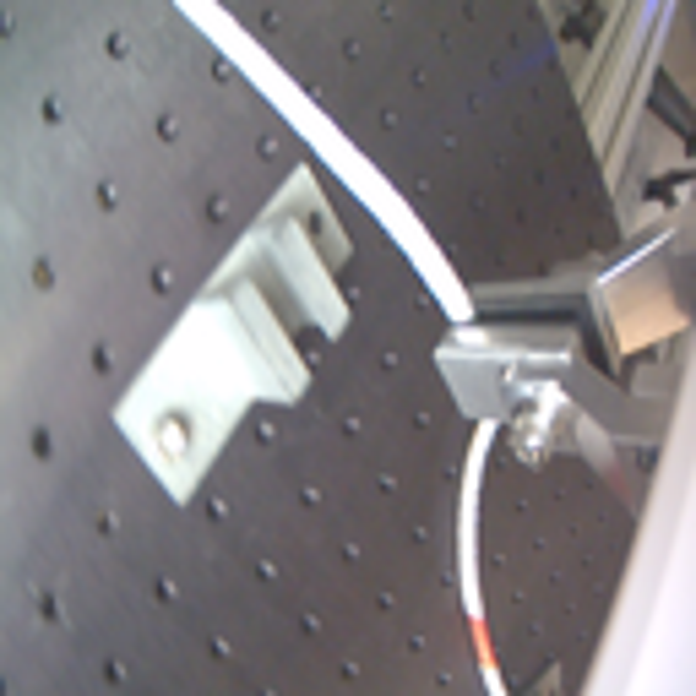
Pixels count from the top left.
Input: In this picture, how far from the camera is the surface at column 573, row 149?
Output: About 30.1 cm
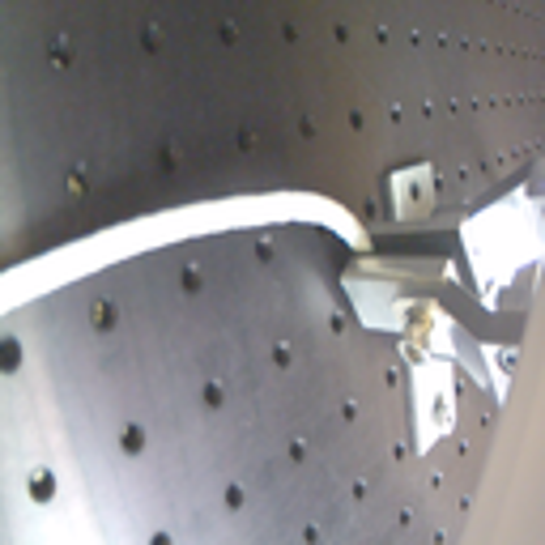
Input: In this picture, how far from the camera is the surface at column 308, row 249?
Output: About 14.2 cm
